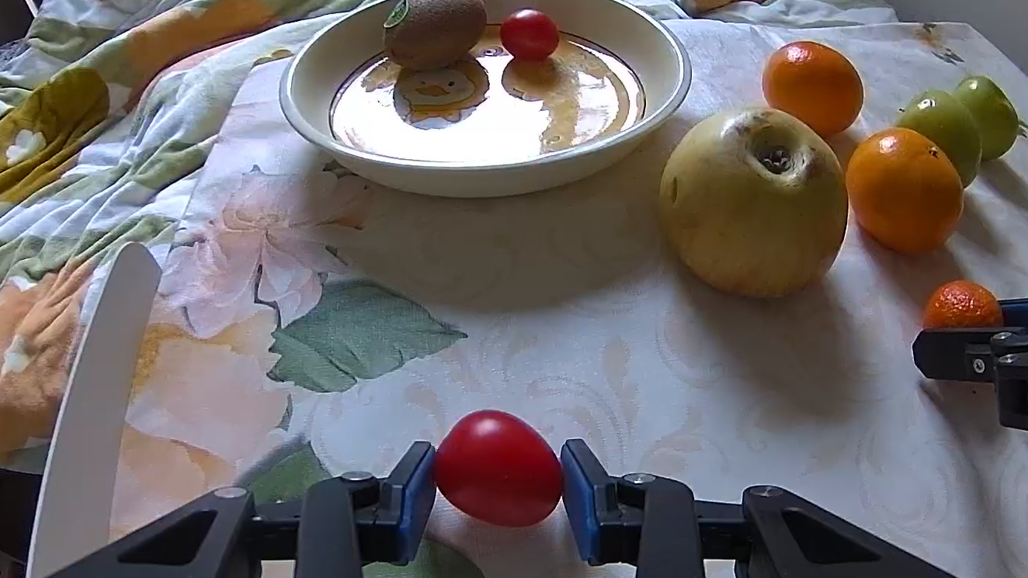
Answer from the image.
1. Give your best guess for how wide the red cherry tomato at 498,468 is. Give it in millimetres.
32 millimetres
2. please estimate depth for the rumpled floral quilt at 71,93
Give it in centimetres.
61.3 centimetres
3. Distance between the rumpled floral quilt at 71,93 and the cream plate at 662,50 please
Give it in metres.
0.807 metres
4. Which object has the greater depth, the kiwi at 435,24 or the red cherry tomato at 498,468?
the kiwi
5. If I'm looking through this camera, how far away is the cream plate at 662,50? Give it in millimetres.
254 millimetres
